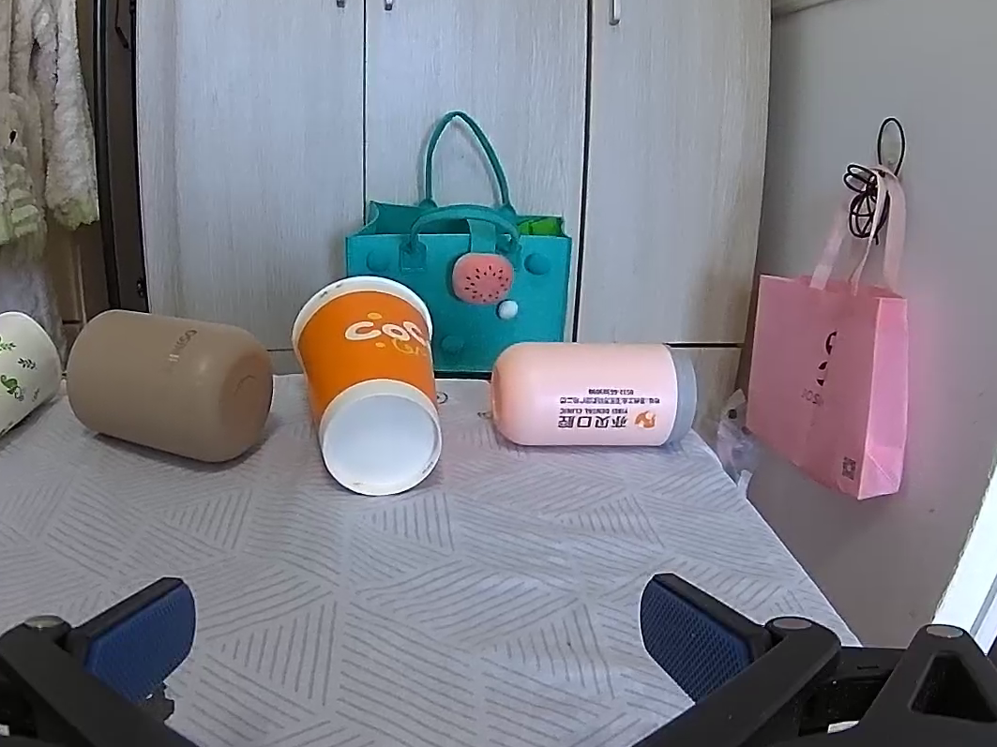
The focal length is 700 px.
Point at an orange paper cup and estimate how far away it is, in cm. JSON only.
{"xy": [362, 333], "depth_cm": 37.7}
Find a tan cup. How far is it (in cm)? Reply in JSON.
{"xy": [185, 387], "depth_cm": 34.5}
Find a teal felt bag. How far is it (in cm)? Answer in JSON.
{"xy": [488, 269], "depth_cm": 85.3}
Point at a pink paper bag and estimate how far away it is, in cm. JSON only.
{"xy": [826, 395], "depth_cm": 83.0}
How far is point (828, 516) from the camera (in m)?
0.923
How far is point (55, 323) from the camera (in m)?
1.075
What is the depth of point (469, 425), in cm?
43.4
